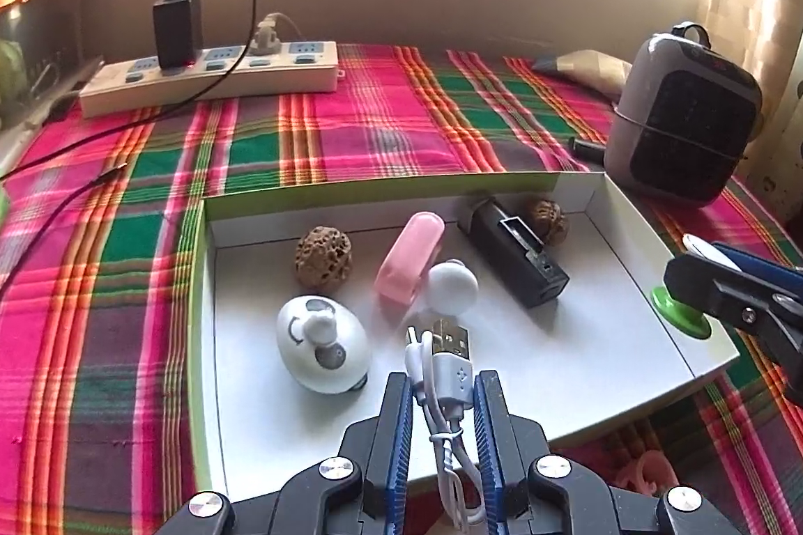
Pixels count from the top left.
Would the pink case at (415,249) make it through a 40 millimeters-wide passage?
yes
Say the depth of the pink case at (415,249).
around 200 millimeters
